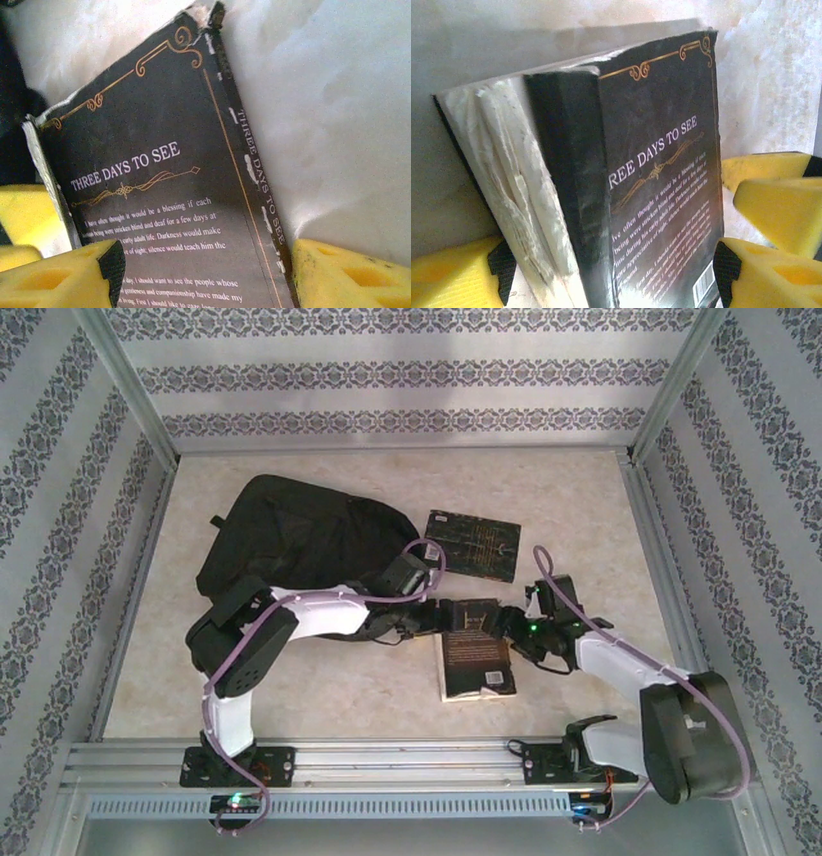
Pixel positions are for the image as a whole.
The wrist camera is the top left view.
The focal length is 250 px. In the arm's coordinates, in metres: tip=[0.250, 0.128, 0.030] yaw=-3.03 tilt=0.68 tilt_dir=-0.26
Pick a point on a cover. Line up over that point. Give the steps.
Cover: pixel (148, 186)
Going straight down, the gripper lands at: (222, 240)
Gap right in the image ≈ -0.040 m
Gap up in the image ≈ 0.015 m
Image right, in the arm's axes = (cos(yaw), sin(yaw)) = (cos(-3.03), sin(-3.03)) = (-0.994, -0.111)
Image up, in the arm's axes = (-sin(yaw), cos(yaw)) = (0.111, -0.994)
Move = gap right · image right + gap up · image up = -0.040 · (-0.994, -0.111) + 0.015 · (0.111, -0.994) = (0.041, -0.010) m
Goal = tip + move = (0.250, 0.128) + (0.041, -0.010) = (0.291, 0.118) m
Distance to move = √(0.041² + (-0.010)²) = 0.042 m
Lined up before the move (within 0.02 m)? 0.042 ≥ 0.02, so no
